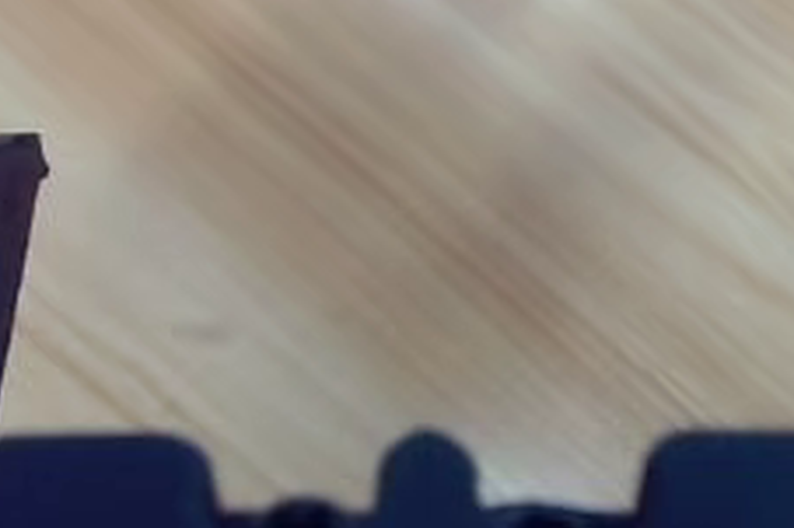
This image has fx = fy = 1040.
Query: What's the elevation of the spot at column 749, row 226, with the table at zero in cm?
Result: 0.0 cm
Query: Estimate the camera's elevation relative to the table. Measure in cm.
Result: 26.7 cm
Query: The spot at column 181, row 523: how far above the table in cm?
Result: 21.1 cm
